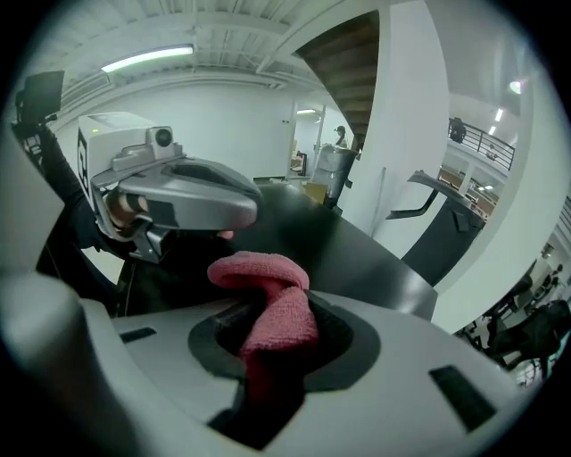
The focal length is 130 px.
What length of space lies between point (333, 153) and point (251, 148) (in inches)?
75.40

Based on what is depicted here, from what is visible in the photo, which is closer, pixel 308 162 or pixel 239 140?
pixel 239 140

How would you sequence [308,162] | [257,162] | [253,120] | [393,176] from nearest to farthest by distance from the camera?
[393,176], [253,120], [257,162], [308,162]

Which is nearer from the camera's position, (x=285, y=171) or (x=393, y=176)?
(x=393, y=176)

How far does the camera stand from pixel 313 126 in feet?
10.28

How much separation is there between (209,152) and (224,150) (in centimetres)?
33.6

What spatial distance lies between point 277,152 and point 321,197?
77.15 inches

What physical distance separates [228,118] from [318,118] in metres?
2.31

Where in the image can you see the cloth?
(259, 268)

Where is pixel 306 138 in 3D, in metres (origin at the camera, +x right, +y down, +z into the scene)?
(0.613, -2.386, 3.282)

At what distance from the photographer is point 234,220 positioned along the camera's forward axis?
0.09 metres

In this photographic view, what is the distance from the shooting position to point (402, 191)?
3.005 ft

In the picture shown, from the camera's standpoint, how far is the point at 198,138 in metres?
2.24

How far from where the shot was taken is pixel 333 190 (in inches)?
87.25

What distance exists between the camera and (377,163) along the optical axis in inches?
33.10

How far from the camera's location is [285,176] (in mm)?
3682

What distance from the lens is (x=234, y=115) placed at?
7.494 feet

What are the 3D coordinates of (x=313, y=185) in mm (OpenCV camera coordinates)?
(444, -615, 1952)
